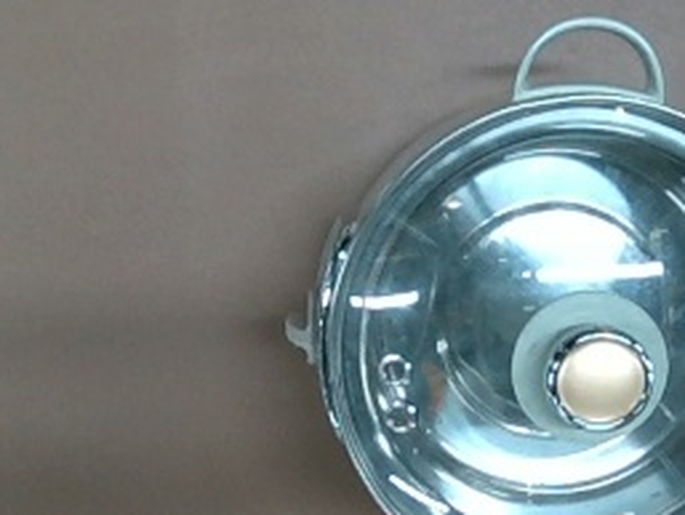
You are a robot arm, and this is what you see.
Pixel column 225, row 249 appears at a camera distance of 24.3 in.
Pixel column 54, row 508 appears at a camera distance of 25.1 in.
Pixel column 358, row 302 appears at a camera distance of 20.3 in.
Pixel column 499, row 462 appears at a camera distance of 21.6 in.
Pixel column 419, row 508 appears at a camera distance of 20.2 in.
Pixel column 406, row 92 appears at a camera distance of 23.7 in.
